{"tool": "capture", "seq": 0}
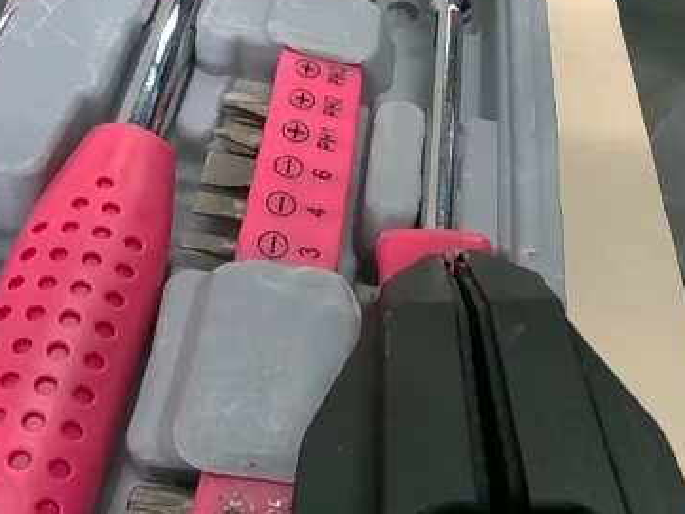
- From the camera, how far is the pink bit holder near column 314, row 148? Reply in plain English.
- About 12.3 cm.
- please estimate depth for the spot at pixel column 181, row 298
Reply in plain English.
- 10.8 cm from the camera.
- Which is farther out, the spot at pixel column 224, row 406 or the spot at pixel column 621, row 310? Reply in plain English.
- I think the spot at pixel column 621, row 310.
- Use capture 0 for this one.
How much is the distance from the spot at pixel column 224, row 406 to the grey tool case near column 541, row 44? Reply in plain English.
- Looks like 9.9 cm.
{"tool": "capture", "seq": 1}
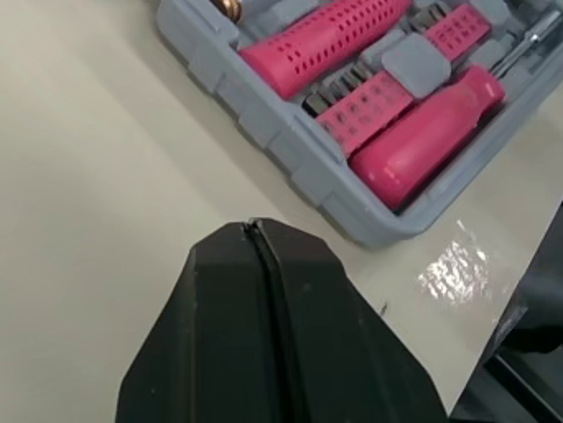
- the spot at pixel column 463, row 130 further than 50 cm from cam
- no
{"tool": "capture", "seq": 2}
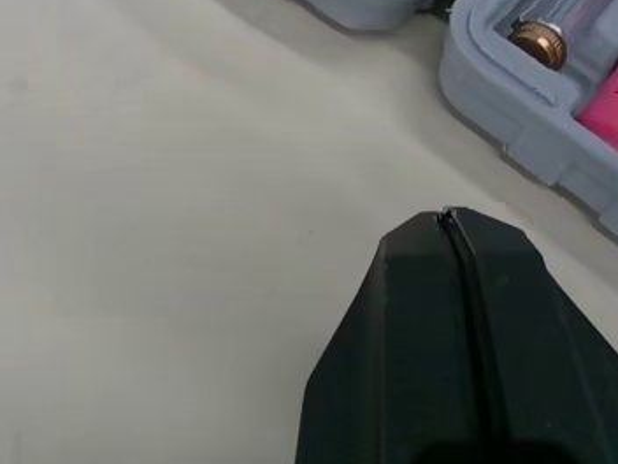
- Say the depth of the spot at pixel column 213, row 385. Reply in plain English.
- Approximately 12.4 cm.
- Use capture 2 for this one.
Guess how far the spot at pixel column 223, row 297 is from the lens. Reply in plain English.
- Somewhere near 13.0 cm.
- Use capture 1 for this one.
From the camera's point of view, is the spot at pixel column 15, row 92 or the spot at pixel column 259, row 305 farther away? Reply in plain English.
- The spot at pixel column 15, row 92 is further away.
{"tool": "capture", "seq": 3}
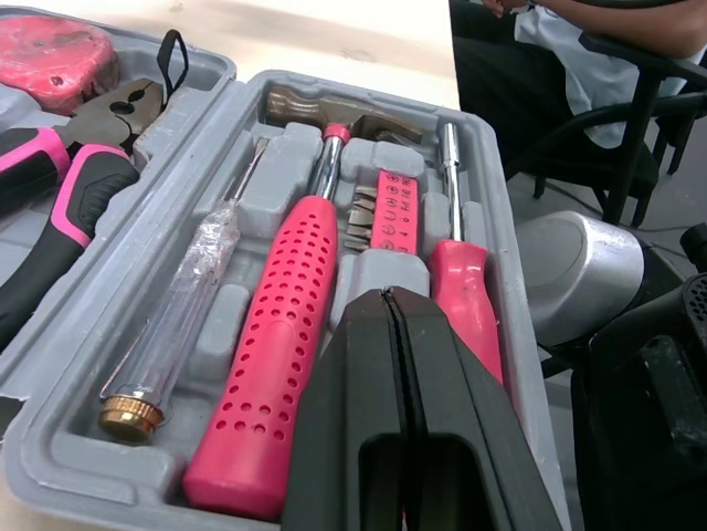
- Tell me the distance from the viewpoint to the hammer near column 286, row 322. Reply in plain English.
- Estimated at 11.1 cm.
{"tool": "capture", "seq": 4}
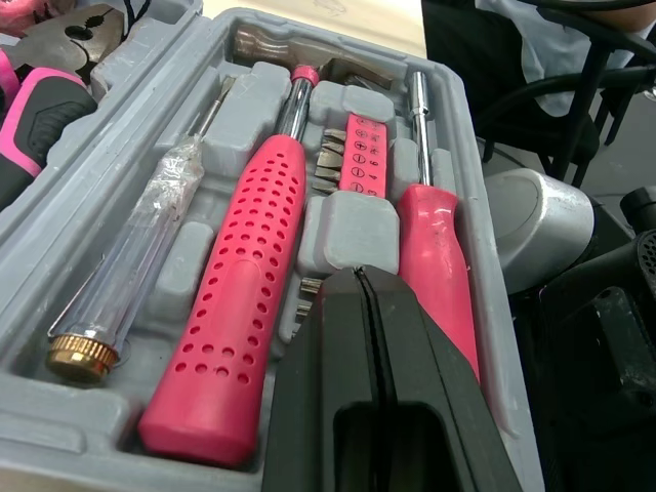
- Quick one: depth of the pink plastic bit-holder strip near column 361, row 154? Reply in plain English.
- Roughly 13.8 cm.
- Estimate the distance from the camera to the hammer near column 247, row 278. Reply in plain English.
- I'd say 9.3 cm.
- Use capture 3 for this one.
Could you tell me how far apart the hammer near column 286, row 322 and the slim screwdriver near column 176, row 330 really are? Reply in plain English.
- Around 2.8 cm, point to point.
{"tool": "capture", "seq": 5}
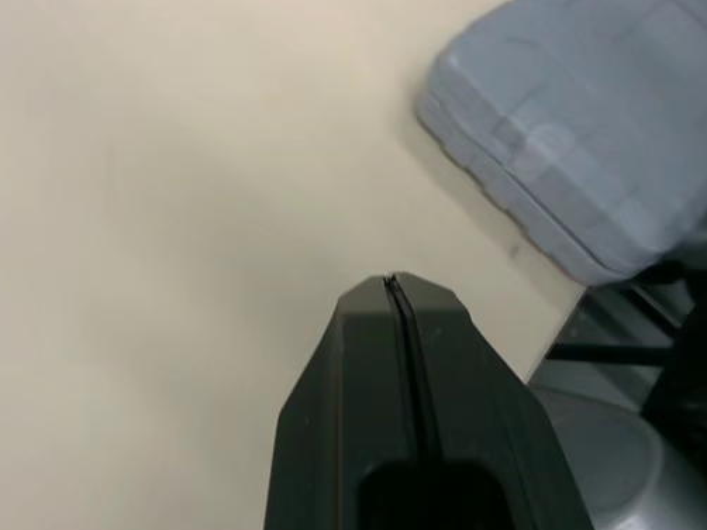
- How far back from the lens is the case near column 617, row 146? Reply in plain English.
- Somewhere near 20.4 cm.
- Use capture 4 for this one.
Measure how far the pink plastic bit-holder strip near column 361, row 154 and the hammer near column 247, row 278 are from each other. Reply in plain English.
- 6.6 cm or so.
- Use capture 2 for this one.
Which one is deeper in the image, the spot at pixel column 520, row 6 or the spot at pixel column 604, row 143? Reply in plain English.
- Farther: the spot at pixel column 520, row 6
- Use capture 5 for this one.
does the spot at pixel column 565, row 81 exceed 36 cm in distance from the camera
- no
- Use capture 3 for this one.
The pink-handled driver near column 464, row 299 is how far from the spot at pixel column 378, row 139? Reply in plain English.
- They're about 9.9 cm apart.
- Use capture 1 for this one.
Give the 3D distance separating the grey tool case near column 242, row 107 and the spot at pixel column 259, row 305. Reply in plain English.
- I get 14.2 cm.
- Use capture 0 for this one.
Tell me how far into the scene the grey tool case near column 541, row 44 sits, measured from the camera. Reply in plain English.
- About 14.9 cm from the camera.
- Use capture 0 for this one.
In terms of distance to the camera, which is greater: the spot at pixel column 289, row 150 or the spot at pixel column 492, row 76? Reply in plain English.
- It would be the spot at pixel column 492, row 76.
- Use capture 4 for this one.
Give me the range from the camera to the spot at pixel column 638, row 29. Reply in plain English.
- Its depth is about 63.6 cm.
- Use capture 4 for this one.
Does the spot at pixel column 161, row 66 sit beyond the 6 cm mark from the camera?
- yes
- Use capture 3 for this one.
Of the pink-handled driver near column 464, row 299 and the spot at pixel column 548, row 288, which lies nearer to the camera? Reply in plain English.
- That's the pink-handled driver near column 464, row 299.
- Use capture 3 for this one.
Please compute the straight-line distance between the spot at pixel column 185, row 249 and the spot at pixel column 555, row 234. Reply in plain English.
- Close to 23.9 cm.
